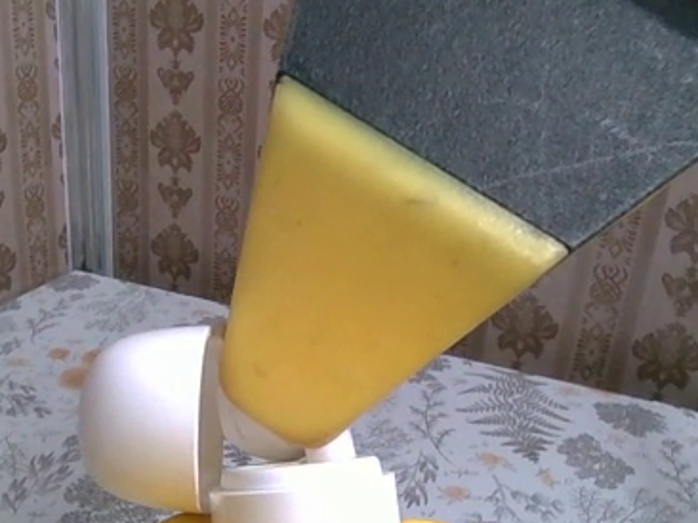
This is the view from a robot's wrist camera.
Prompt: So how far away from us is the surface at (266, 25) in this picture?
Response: Around 788 millimeters.

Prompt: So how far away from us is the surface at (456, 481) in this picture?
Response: Around 553 millimeters.

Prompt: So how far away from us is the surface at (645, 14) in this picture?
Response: Around 86 millimeters.

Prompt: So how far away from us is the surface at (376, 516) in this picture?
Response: Around 75 millimeters.

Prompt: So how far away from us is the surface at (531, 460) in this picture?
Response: Around 588 millimeters.

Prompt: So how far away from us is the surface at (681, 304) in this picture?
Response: Around 729 millimeters.

